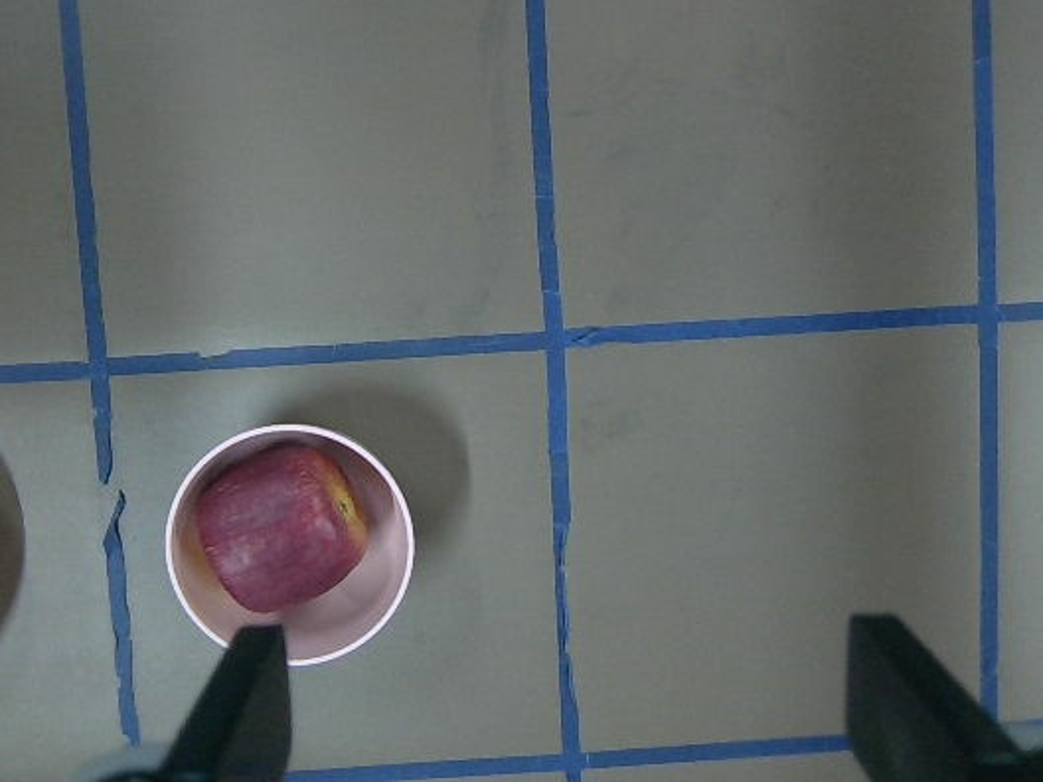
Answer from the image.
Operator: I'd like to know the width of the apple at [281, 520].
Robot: 7.5 centimeters.
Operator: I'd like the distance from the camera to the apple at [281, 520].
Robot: 43.4 centimeters.
